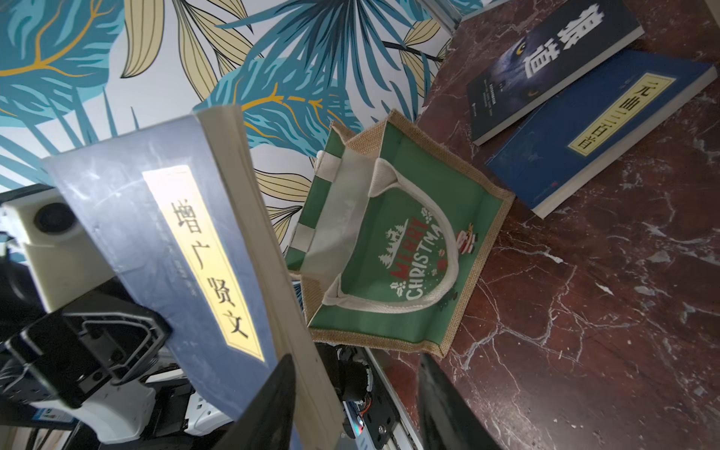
The width of the canvas bag is 28.9 cm.
Measured from the camera, the canvas bag is 31.5 cm away.
The white handle and the blue book at (593, 120) differ in depth, and the closer of them is the white handle.
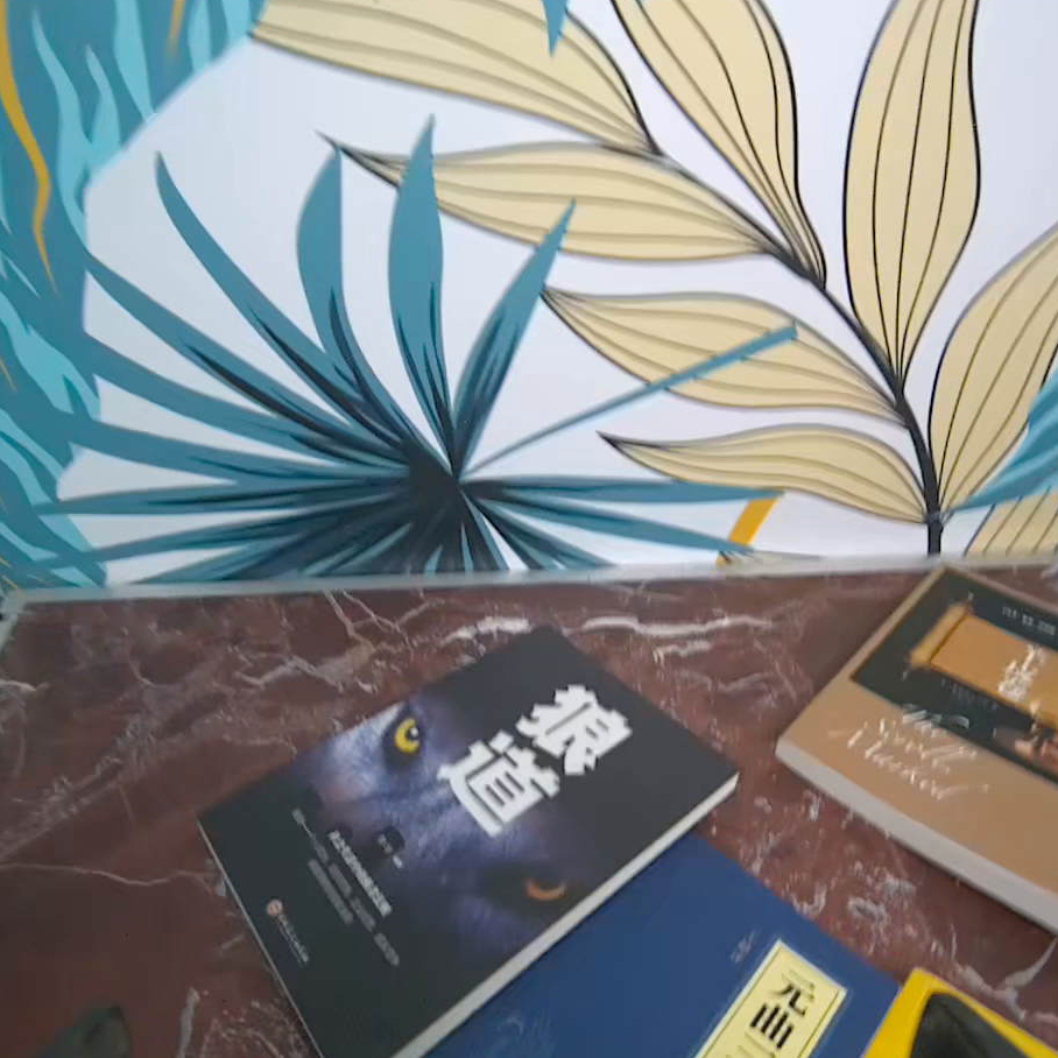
Measured from the camera, the cover at (416, 858) is 34.1 cm away.
